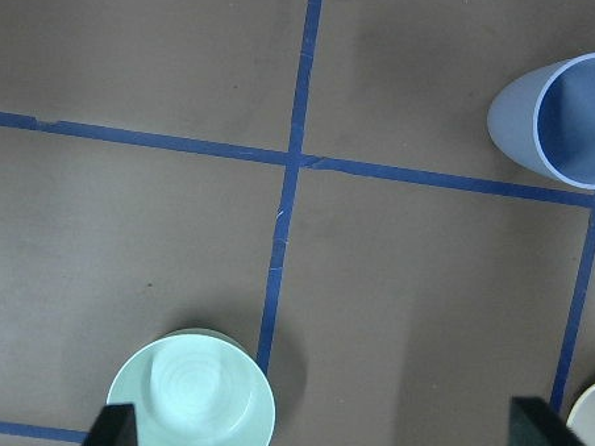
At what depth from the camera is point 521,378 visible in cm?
49.9

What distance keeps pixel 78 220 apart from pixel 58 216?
15mm

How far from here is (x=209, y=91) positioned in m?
0.442

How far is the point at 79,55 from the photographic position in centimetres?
43.1

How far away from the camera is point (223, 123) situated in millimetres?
447

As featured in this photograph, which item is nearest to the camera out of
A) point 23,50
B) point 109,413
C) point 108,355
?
point 109,413

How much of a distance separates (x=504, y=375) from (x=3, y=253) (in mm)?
399

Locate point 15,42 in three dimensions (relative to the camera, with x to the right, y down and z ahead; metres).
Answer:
(-0.203, -0.129, 0.427)

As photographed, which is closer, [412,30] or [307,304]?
[412,30]

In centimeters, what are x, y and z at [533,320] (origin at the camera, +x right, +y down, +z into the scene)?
(18.5, 7.6, 49.1)

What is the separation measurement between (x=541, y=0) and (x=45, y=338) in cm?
44.9

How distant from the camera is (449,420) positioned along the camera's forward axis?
0.501m

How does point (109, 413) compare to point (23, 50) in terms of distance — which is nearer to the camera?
point (109, 413)

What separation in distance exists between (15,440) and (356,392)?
0.270m

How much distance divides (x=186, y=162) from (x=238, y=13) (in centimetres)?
11.5

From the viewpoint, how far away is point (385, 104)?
0.453 meters

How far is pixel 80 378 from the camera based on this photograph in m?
0.474

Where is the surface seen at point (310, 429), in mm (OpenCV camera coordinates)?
(10, 164, 495)

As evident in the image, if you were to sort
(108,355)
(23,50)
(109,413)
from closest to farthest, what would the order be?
1. (109,413)
2. (23,50)
3. (108,355)

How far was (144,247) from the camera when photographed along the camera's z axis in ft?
1.508

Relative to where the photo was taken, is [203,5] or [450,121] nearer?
[203,5]

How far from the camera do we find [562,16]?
0.451 m

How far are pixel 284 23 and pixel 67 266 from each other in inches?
9.57
